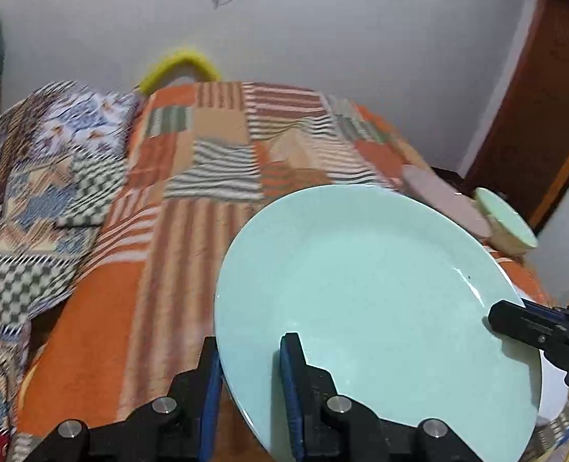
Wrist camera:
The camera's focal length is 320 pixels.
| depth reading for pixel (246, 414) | 3.6 in. |
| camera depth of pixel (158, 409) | 2.6 in. |
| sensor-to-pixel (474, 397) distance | 4.8 in. |
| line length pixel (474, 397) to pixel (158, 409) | 5.7 in. |
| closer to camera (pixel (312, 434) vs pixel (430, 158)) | Pixel (312, 434). |
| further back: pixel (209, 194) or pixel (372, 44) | Pixel (372, 44). |
